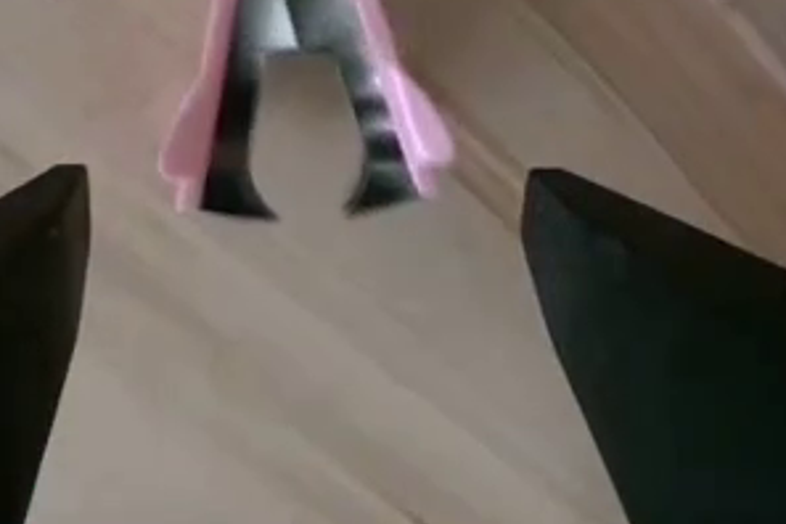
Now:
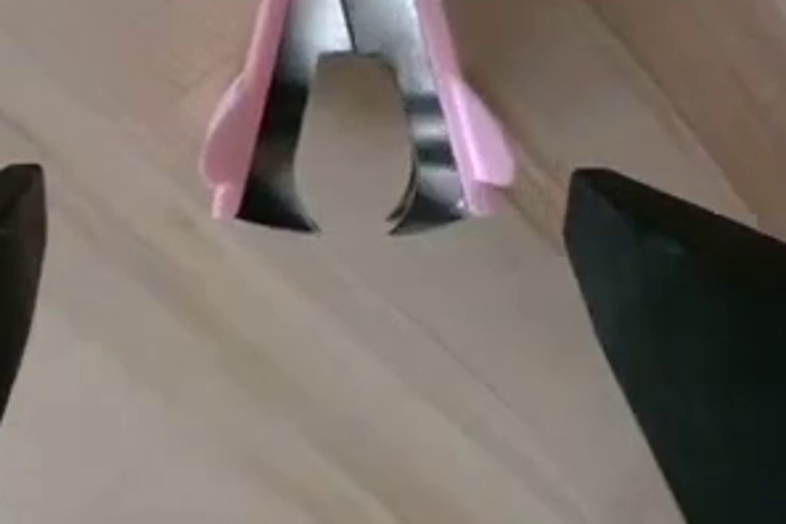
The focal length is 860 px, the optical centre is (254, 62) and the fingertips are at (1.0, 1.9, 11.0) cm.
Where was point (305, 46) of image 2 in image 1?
[254, 46]
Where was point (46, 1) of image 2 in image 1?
[10, 18]
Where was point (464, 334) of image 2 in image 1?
[423, 310]
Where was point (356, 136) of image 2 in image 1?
[307, 127]
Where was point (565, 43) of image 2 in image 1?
[498, 27]
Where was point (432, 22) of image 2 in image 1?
[371, 16]
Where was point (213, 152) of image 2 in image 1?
[172, 149]
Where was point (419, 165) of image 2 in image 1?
[370, 158]
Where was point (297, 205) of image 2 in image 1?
[255, 195]
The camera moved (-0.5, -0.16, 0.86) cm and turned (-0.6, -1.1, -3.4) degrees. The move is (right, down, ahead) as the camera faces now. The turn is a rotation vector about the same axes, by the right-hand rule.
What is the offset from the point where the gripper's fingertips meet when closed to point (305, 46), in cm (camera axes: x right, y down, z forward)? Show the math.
Same point in image 1: (254, 46)
Lens distortion: small
Without the rotation = (254, 46) rotated by (0.6, 1.1, 3.4) degrees = (272, 38)
Parallax in x = 272 - 305 = -33 px
Pixels from centre = 272 - 254 = 18 px
Depth = (focal length · move right - pixels from centre · move ahead) / parallax = (860 · (-0.5) - 18 · 0.86) / (-33) = (-430 - 15.48) / (-33) = -445.48 / (-33) = 13.5 cm
Right of the camera = (x - centre x) · depth / focal length = (305 - 254) · 13.5 / 860 = 0.8 cm
Down from the camera = (y - centre y) · depth / focal length = (46 - 62) · 13.5 / 860 = -0.3 cm
Offset = (right, down, depth) - fingertips = (0.8, -0.3, 13.5) - (1.0, 1.9, 11.0) = (-0.2, -2.2, 2.5) cm
Between the fingers? no
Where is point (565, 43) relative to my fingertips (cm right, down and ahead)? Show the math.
Same point in image 1: (498, 27)
Lens distortion: small
Without the rotation = (498, 27) rotated by (0.6, 1.1, 3.4) degrees = (518, 33)
Parallax in x = 518 - 565 = -47 px
Pixels from centre = 518 - 254 = 264 px
Depth = (focal length · move right - pixels from centre · move ahead) / parallax = (860 · (-0.5) - 264 · 0.86) / (-47) = (-430 - 227.04) / (-47) = -657.04 / (-47) = 14.0 cm
Right of the camera = (x - centre x) · depth / focal length = (565 - 254) · 14.0 / 860 = 5.1 cm
Down from the camera = (y - centre y) · depth / focal length = (43 - 62) · 14.0 / 860 = -0.3 cm
Offset = (right, down, depth) - fingertips = (5.1, -0.3, 14.0) - (1.0, 1.9, 11.0) = (4.1, -2.2, 3.0) cm
Between the fingers? no
